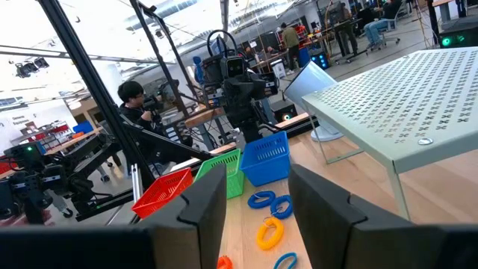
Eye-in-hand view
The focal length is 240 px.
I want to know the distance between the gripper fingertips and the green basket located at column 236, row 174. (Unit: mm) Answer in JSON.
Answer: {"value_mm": 411}
